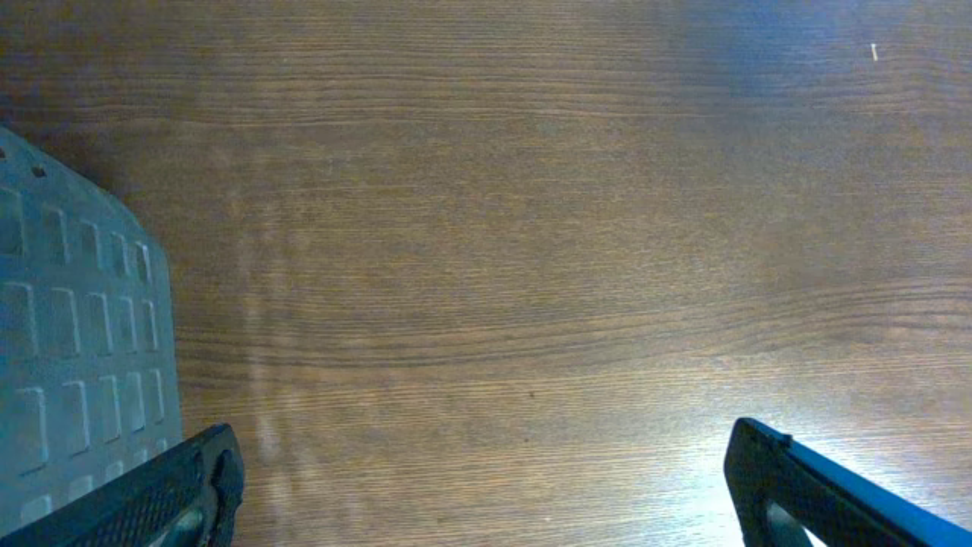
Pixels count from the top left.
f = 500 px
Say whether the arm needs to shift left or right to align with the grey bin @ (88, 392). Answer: Left.
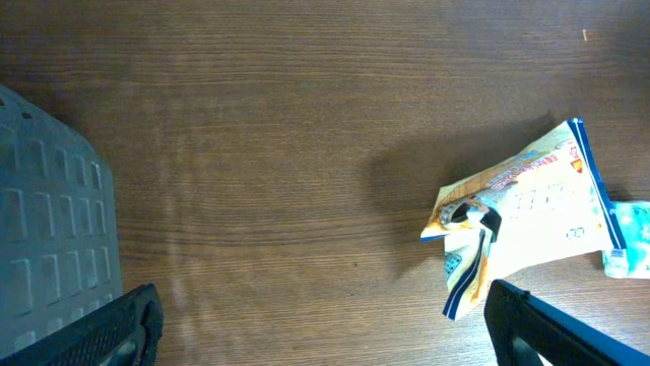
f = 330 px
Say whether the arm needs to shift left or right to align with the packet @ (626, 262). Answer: Right.
